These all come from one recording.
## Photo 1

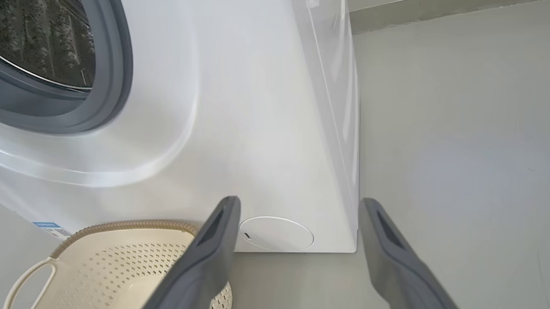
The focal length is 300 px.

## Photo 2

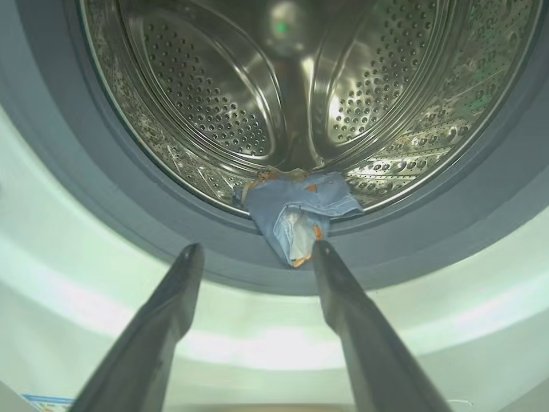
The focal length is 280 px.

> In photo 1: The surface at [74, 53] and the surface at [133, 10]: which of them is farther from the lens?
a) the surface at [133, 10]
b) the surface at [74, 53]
b) the surface at [74, 53]
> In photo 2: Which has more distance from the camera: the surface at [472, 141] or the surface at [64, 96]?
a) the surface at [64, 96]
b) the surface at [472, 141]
b) the surface at [472, 141]
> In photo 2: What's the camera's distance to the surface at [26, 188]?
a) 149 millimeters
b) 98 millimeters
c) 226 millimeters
a) 149 millimeters
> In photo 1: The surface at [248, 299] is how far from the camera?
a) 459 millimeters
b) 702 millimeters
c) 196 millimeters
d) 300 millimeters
a) 459 millimeters
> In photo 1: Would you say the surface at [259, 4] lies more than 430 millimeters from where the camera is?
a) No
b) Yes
a) No
